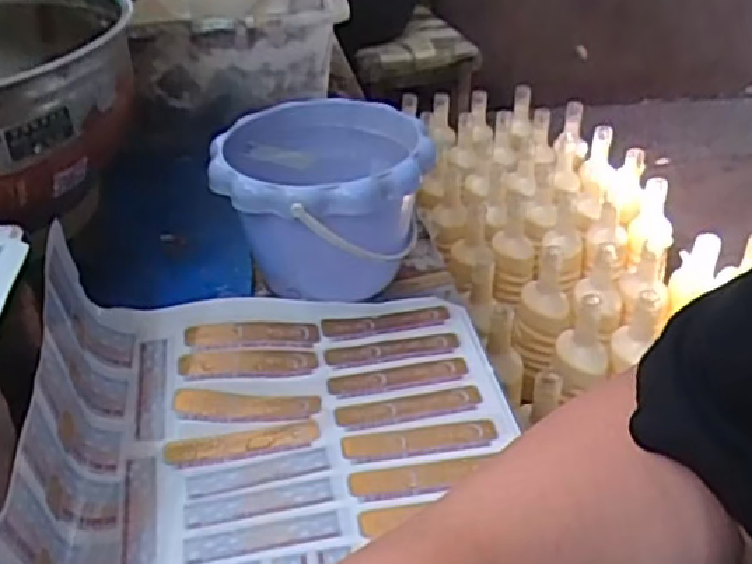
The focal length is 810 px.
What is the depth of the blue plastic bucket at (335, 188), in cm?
60.0
